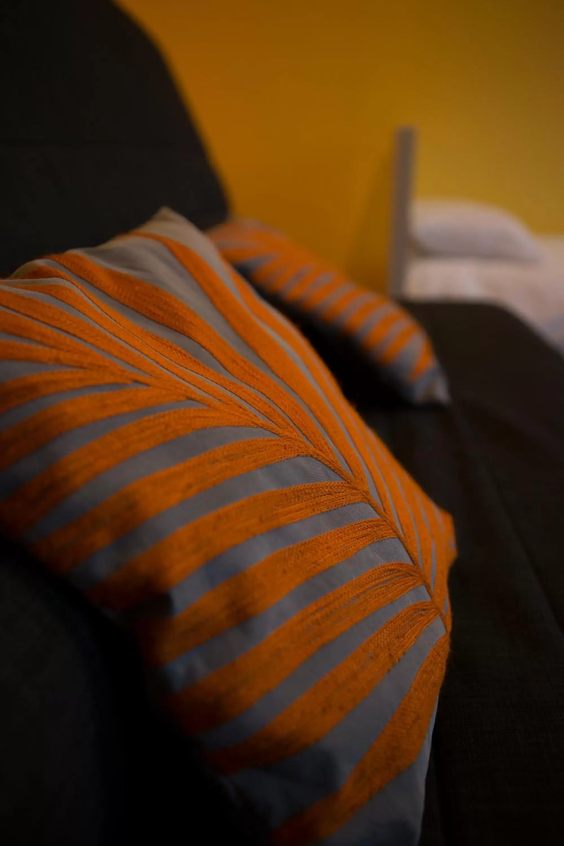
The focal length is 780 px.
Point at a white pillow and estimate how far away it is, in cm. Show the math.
Pixel: (470, 232)
Opposite edges: (411, 218), (538, 245)
Size in the image = sqrt((538 - 411)^2 + (245 - 218)^2) = 130 px
Physical size ≈ 43.6 cm
Depth = focal length * physical size / size in the image = 780 * 43.6 / 130 = 261.6 cm
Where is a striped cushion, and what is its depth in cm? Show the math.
Pixel: (336, 305)
Opposite edges: (222, 224), (446, 387)
Size in the image = sqrt((446 - 222)^2 + (387 - 224)^2) = 277 px
Physical size ≈ 48.4 cm
Depth = focal length * physical size / size in the image = 780 * 48.4 / 277 = 136.3 cm
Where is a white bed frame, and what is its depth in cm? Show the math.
Pixel: (400, 209)
Opposite edges: (395, 297), (407, 126)
Size in the image = sqrt((407 - 395)^2 + (297 - 126)^2) = 171 px
Physical size ≈ 54.8 cm
Depth = focal length * physical size / size in the image = 780 * 54.8 / 171 = 250.0 cm
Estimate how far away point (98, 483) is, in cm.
72.3
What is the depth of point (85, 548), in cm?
72.1
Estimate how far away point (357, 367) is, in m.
1.361
